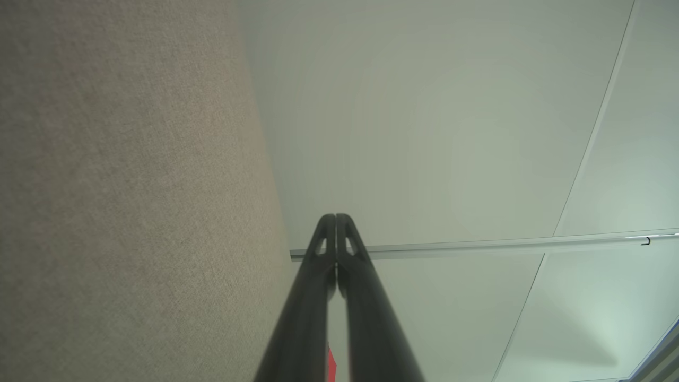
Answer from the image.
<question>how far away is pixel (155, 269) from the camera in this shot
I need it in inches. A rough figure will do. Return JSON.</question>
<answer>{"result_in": 7}</answer>
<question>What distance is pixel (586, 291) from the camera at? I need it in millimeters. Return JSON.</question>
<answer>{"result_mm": 1012}</answer>
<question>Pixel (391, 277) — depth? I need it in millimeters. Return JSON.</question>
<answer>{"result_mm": 1026}</answer>
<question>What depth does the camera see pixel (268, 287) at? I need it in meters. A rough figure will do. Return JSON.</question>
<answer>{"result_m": 0.39}</answer>
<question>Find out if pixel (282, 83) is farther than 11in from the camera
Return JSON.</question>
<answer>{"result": true}</answer>
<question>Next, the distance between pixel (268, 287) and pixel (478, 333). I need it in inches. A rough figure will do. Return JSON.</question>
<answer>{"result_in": 46}</answer>
